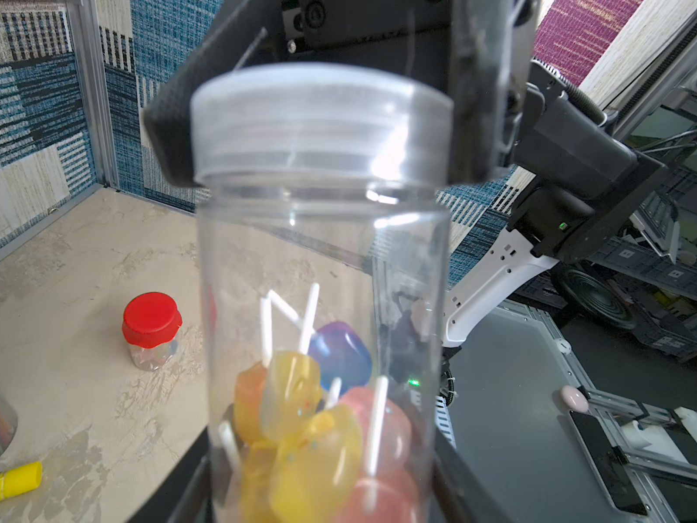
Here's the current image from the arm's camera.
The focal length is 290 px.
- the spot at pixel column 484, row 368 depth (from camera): 68.6 centimeters
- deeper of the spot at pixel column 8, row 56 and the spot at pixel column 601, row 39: The spot at pixel column 601, row 39
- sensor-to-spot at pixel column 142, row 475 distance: 34.4 centimeters
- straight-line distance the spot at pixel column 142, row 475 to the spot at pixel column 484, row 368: 64.9 centimeters
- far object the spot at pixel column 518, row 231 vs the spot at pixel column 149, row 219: The spot at pixel column 149, row 219
